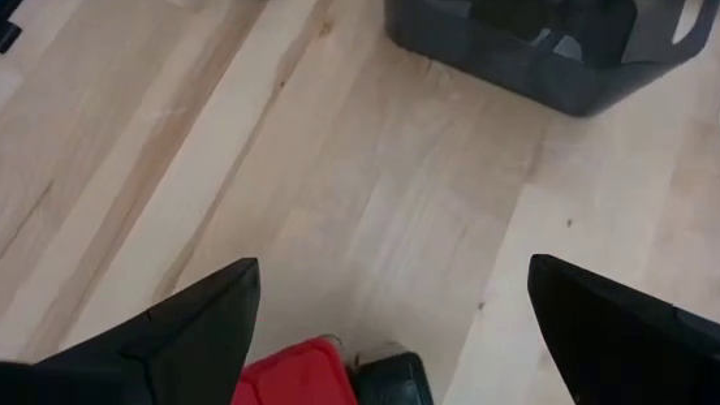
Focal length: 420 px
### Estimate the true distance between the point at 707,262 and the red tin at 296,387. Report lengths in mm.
Approximately 279 mm.

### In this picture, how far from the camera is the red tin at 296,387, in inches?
Roughly 7.3 in from the viewpoint.

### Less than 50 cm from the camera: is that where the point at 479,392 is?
yes

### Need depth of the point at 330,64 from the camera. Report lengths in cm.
Depth: 31.9 cm.

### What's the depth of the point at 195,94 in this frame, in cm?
It's about 31.2 cm away.

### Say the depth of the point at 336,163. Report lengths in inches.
The depth is 11.8 in.

